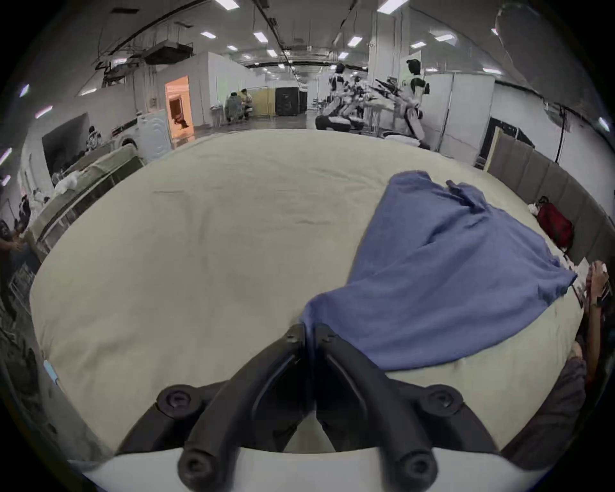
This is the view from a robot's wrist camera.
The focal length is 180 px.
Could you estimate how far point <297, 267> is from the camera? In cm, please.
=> 16.0 cm
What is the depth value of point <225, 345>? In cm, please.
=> 10.5 cm
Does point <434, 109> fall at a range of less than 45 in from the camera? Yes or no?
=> No
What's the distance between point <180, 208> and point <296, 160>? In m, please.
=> 0.266 m
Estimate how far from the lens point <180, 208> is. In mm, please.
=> 229 mm
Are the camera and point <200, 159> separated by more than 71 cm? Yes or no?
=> No
